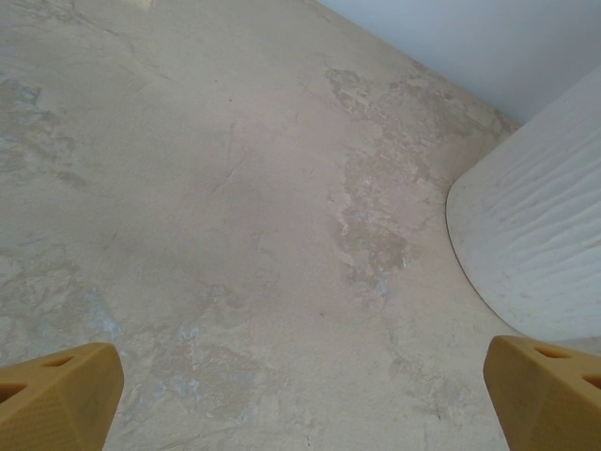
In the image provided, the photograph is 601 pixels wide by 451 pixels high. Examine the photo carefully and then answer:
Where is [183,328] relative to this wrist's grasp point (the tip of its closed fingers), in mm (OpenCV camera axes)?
(-76, 35, 147)

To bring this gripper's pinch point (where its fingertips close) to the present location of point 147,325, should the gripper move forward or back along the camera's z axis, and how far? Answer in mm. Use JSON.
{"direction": "forward", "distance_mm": 139}

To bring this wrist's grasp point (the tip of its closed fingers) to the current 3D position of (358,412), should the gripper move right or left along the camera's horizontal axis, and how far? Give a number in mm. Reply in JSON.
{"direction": "right", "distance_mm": 45}

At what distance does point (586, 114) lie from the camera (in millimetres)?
295

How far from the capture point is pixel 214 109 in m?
0.338

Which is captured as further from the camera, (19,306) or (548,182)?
(548,182)

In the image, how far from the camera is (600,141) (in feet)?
0.900

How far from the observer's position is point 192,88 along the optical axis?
0.337m

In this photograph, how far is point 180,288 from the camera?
25.2 centimetres

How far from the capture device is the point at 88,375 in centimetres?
8.3

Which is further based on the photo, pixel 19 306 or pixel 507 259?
pixel 507 259

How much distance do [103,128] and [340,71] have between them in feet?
0.964

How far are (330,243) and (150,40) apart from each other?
25.3 cm

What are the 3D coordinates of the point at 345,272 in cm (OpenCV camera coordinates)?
(4.2, 4.3, 32.0)

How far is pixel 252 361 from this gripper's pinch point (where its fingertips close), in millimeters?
172

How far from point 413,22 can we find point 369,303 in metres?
0.443

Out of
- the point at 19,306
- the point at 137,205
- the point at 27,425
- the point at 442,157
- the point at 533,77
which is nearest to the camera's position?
the point at 27,425

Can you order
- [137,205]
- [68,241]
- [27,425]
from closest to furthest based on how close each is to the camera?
[27,425] < [68,241] < [137,205]

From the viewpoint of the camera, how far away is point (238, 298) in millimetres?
267

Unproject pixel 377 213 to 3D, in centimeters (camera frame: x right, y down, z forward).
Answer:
(8.2, -0.9, 37.2)

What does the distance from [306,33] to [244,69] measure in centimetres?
13.4

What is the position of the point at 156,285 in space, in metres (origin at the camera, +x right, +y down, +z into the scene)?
(-0.095, 0.042, 0.246)

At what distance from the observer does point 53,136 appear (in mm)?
260

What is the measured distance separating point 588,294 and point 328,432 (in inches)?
9.45

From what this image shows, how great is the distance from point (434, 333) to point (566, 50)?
0.492 meters

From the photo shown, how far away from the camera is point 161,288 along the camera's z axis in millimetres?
246

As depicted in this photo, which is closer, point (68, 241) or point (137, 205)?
point (68, 241)
